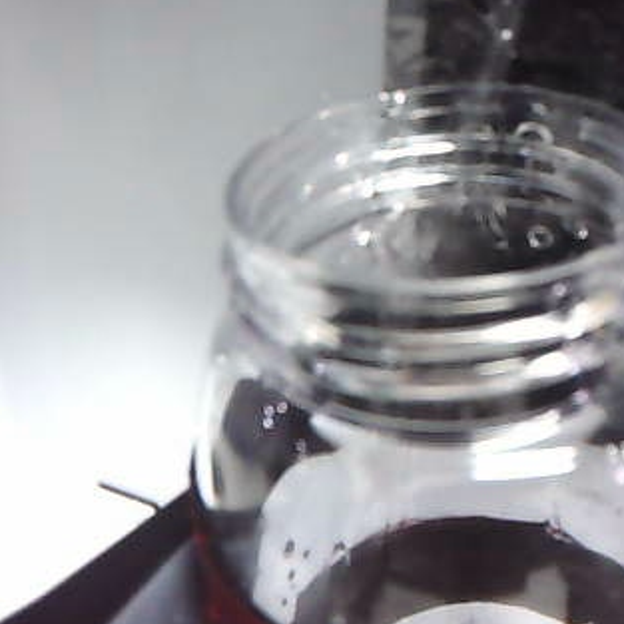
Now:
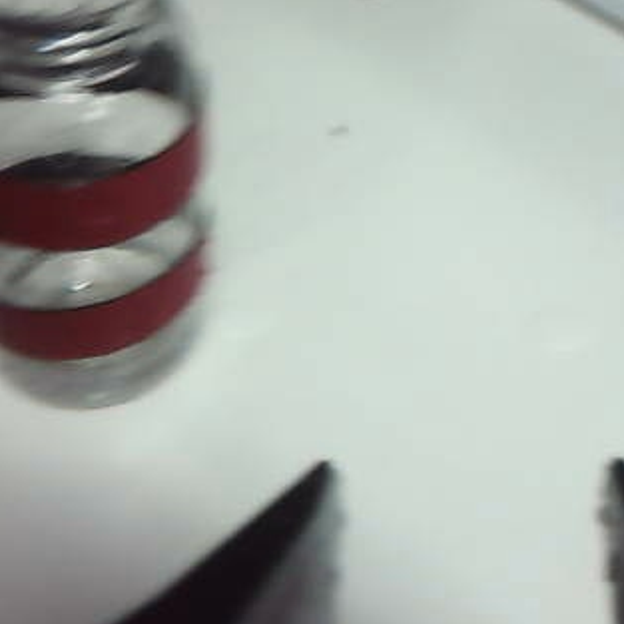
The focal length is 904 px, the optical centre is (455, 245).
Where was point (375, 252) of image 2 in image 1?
out of view
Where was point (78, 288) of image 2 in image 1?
out of view
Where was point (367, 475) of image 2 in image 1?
out of view
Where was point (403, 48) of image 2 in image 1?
out of view
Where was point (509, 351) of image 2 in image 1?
out of view
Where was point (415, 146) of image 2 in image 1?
out of view
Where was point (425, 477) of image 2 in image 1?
out of view
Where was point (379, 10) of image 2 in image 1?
out of view
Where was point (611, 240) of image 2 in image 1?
out of view
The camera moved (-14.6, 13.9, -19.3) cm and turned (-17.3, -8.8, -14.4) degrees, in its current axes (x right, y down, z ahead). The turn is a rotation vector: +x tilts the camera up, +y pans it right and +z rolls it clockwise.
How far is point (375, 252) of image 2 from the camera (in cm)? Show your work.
Match in image 1: out of view, so can't triangulate
Depth ≈ 32.0 cm
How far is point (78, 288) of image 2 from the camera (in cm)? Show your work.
Match in image 1: out of view, so can't triangulate
Depth ≈ 21.6 cm
